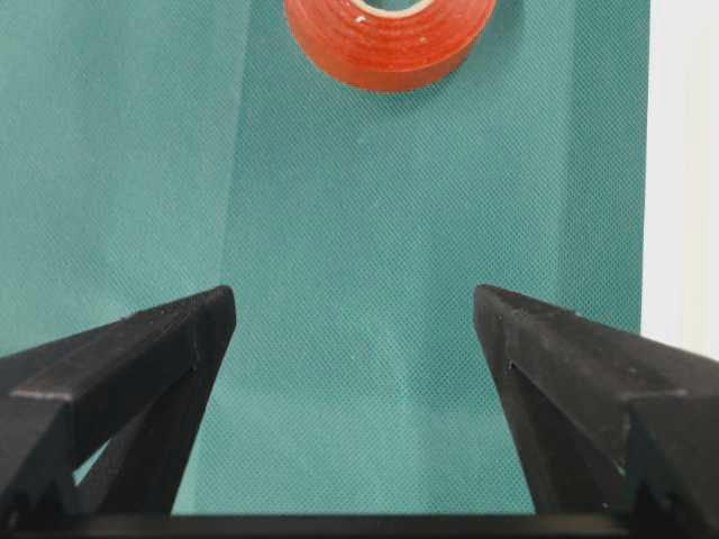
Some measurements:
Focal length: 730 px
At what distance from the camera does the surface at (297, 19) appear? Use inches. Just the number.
9.5

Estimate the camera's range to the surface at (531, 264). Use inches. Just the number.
10.0

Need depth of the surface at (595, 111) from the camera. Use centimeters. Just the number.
26.0

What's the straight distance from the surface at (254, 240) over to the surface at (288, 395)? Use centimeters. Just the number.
5.4

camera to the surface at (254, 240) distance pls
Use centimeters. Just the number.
25.0

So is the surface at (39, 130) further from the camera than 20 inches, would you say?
no

